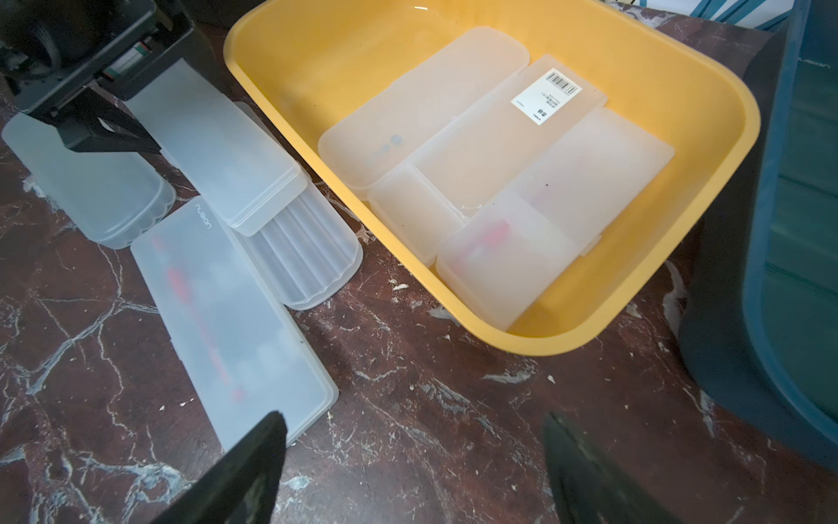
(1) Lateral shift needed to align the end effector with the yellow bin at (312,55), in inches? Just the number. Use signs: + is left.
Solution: +4.2
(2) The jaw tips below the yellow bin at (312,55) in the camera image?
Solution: yes
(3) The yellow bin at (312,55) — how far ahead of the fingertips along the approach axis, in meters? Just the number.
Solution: 0.300
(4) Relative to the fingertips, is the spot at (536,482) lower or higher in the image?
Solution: lower
